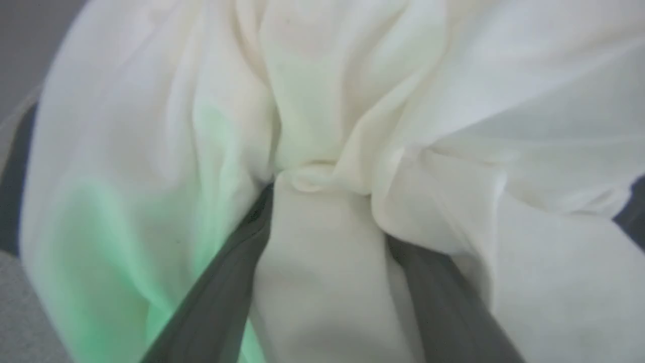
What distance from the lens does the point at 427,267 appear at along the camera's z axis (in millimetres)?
71

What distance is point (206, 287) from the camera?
63 mm

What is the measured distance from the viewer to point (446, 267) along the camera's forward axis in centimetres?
6.9

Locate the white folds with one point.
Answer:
(322, 100)
